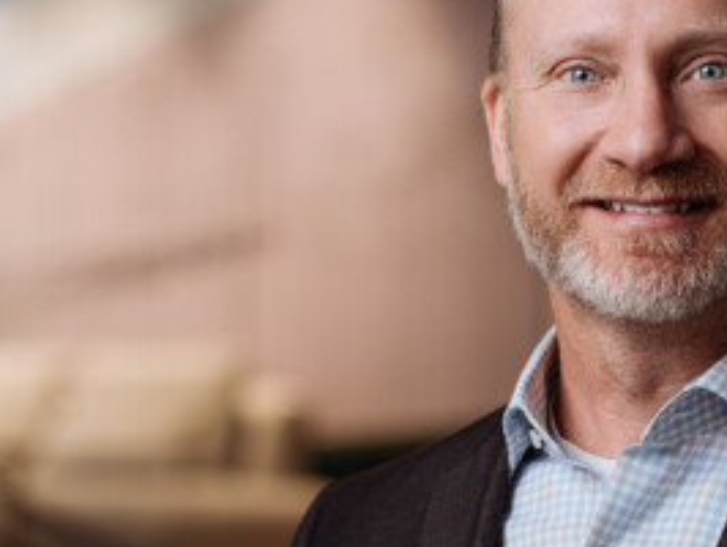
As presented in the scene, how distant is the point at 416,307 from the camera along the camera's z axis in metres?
8.71

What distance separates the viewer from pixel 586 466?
137 cm

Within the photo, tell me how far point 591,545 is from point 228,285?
7.97 meters

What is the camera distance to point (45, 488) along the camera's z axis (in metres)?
9.39

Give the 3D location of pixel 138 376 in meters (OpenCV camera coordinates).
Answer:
(-0.94, 0.43, 9.36)

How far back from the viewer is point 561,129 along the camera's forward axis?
1.25 m

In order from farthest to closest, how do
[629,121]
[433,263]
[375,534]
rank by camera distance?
[433,263] > [375,534] > [629,121]

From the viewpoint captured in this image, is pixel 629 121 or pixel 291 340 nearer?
pixel 629 121

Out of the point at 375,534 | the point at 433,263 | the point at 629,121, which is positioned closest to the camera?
the point at 629,121

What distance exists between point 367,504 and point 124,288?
26.4ft

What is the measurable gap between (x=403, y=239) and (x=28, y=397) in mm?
1971

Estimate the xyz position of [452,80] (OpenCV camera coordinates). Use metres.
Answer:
(0.35, -0.75, 8.58)

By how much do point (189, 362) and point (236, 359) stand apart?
0.63 feet

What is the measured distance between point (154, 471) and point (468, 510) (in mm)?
7840

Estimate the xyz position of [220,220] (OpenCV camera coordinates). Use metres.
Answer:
(-0.59, -0.22, 9.24)

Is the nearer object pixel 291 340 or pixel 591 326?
pixel 591 326

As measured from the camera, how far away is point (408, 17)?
8774 millimetres

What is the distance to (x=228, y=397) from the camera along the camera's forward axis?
9.15 m

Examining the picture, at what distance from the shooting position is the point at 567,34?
123 cm

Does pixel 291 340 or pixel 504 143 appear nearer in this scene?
pixel 504 143

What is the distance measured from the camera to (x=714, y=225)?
1.23 meters

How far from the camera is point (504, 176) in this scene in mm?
1374

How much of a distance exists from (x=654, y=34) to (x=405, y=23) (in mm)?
7615
